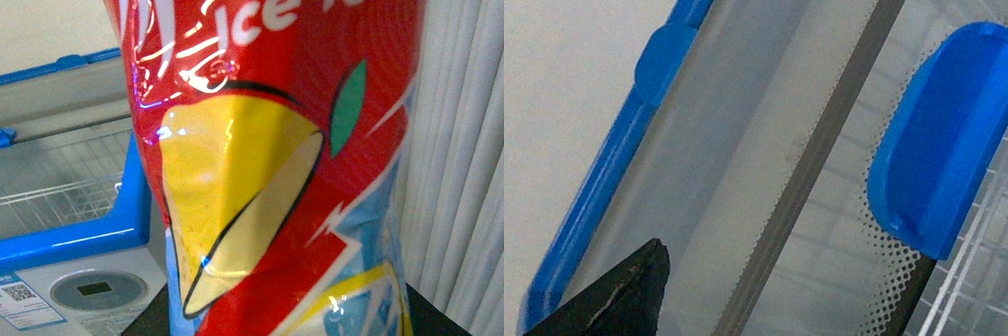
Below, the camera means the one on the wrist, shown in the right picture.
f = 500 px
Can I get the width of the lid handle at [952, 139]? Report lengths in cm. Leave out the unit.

3.7

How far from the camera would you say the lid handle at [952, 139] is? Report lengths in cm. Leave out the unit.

17.0

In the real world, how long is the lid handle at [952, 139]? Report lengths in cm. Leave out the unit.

8.0

